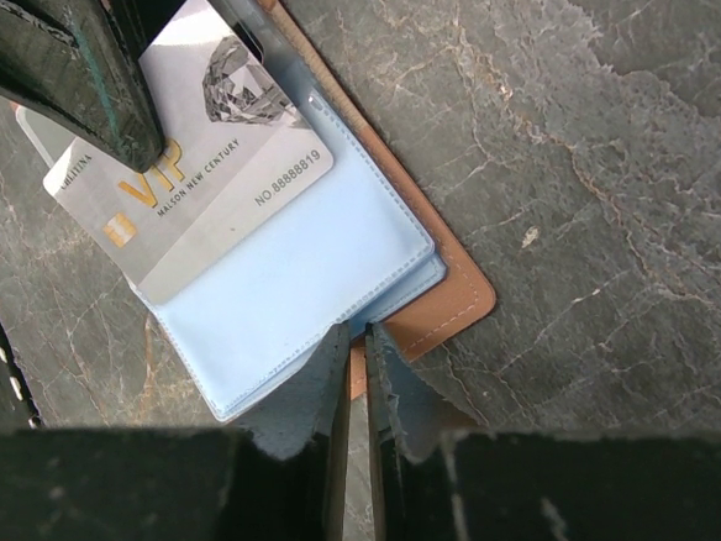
What's the distance from my viewpoint to point (189, 282)? Give it in m. Just the number.
0.169
How far does point (189, 282) sit from point (478, 177)? Give it in m. Just the number.
0.094
Say the depth of point (610, 143). Give it in m. Just the number.
0.121
